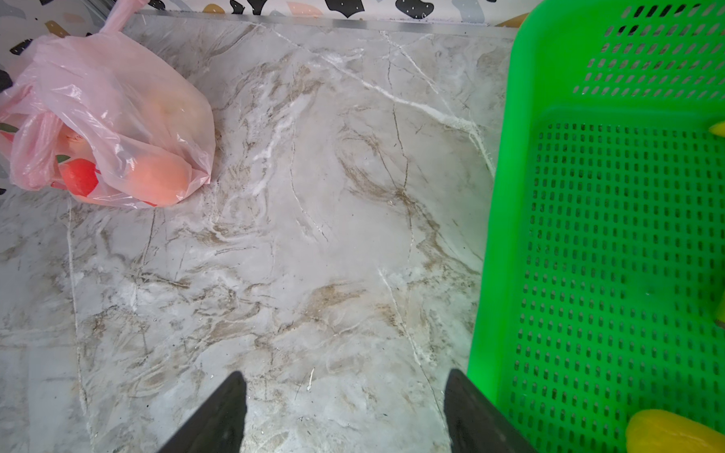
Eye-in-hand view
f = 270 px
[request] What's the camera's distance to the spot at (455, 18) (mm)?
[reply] Somewhere near 358 millimetres.
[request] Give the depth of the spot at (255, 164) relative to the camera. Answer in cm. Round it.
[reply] It's 34 centimetres away.
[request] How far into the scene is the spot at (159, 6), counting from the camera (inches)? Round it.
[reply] Around 20 inches.
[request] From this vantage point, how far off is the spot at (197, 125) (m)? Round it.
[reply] It's about 0.34 metres away.
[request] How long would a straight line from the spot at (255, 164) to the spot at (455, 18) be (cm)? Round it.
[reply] I'd say 31 centimetres.
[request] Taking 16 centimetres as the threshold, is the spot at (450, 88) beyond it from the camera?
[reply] Yep
